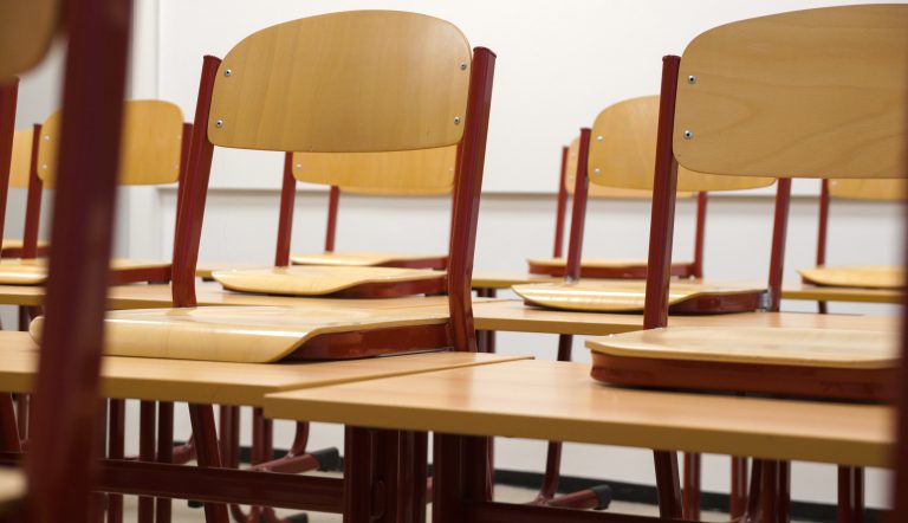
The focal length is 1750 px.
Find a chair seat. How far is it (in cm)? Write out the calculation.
Position in the image: (250, 331)
Opposite edges: (33, 335), (445, 324)
Span in pixels = sqrt((445 - 33)^2 + (335 - 324)^2) = 412 px
Physical span ≈ 48.0 cm
Distance = focal length * physical span / span in pixels = 1750 * 48.0 / 412 = 203.9 cm
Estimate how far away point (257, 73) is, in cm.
263.6
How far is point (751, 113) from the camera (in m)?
2.308
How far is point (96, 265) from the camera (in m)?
1.391
